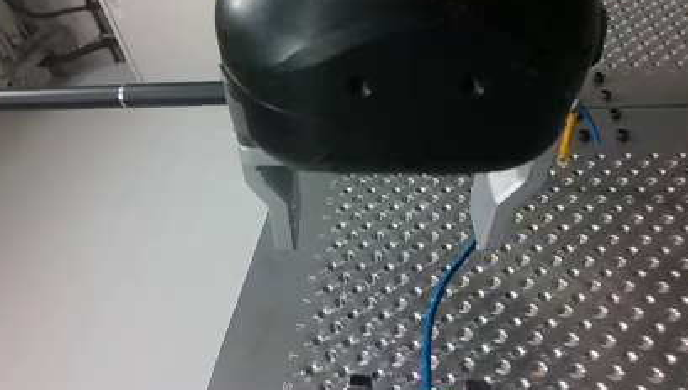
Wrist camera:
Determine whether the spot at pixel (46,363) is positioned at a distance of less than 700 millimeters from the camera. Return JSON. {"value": false}
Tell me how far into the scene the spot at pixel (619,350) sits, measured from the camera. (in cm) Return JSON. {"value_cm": 29.0}
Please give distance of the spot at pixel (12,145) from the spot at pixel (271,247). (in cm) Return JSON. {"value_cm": 193.7}
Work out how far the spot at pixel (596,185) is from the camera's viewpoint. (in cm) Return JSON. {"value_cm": 38.9}
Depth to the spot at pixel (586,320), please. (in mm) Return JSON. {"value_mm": 308}
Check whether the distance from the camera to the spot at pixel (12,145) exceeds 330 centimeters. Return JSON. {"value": false}
